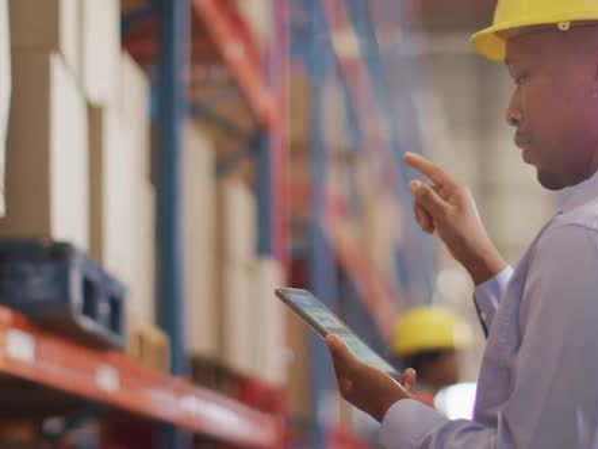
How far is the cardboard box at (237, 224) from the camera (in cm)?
641.0
